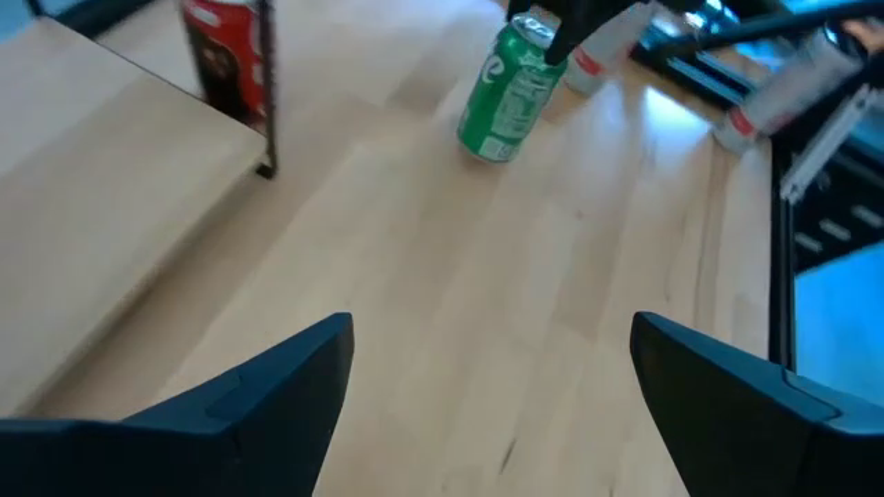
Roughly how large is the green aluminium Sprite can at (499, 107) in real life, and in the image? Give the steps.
Actual size ~ 12.8 cm
Edge pixels: (473, 154), (546, 26)
Size in pixels = sqrt((546 - 473)**2 + (154 - 26)**2) = 147 px
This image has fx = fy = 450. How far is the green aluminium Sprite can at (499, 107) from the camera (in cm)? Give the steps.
Depth = focal length * actual size / size in pixels = 450 * 12.8 / 147 = 39.2 cm
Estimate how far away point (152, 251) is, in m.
0.289
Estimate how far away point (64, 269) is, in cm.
26.9
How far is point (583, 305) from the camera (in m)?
0.418
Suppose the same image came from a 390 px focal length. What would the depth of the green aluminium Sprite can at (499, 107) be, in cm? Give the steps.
Depth = focal length * actual size / size in pixels = 390 * 12.8 / 147 = 34.0 cm
